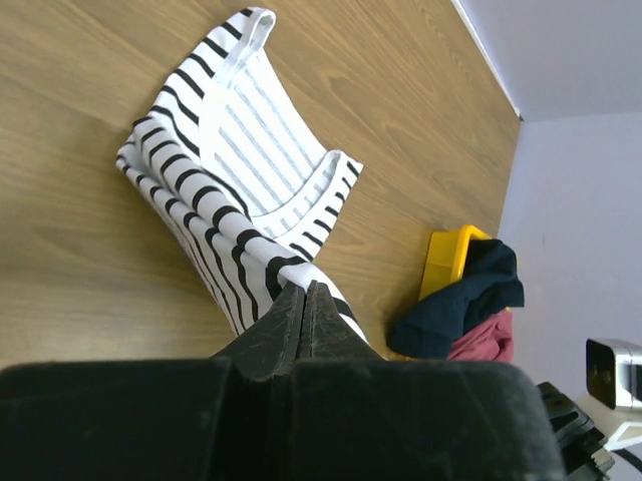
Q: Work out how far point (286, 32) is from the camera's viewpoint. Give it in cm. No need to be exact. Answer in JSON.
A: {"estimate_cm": 35}
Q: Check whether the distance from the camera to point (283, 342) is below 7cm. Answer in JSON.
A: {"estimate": false}
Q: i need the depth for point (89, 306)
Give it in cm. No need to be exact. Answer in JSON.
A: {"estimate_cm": 26}
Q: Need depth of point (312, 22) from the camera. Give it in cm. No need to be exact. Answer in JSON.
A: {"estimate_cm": 37}
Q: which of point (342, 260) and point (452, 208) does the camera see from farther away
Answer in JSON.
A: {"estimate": "point (452, 208)"}
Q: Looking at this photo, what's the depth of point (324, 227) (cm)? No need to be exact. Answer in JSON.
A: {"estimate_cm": 39}
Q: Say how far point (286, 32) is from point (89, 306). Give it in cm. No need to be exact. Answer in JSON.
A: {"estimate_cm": 28}
